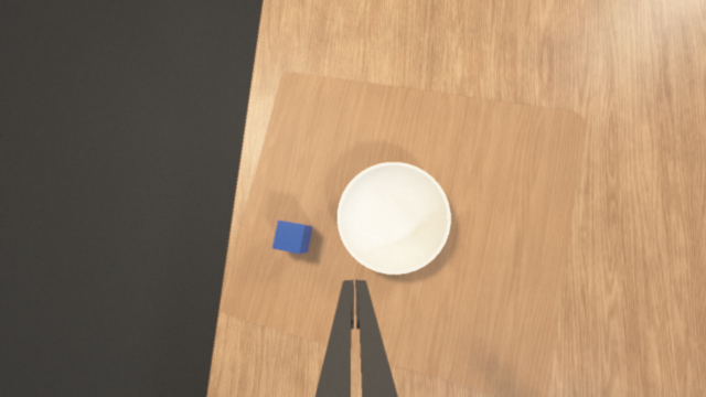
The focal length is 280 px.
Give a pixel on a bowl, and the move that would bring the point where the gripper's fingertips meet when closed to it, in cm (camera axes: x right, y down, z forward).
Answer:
[394, 217], offset (4.8, -1.8, 19.7)

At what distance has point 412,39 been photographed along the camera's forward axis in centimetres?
36.5

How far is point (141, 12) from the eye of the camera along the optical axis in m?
1.42

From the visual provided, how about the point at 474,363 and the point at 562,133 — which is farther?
the point at 562,133

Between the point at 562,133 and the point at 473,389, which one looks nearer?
the point at 473,389

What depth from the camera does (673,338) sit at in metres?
0.28

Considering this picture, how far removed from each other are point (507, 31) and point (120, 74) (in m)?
1.74

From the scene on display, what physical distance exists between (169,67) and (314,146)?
1414 millimetres

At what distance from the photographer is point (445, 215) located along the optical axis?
303mm

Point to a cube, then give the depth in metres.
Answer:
(292, 237), 0.312 metres

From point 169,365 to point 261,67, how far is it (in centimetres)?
130.7

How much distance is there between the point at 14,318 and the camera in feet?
4.15

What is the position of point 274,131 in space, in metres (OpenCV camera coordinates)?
(-0.104, -0.088, 0.369)

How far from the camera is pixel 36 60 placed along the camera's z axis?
1463 millimetres

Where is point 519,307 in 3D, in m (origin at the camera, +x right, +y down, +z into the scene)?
(0.179, 0.117, 0.303)

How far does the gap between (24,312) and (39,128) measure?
878mm

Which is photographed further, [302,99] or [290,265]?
[302,99]

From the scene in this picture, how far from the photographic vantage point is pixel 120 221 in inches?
49.90

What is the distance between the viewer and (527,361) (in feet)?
0.97
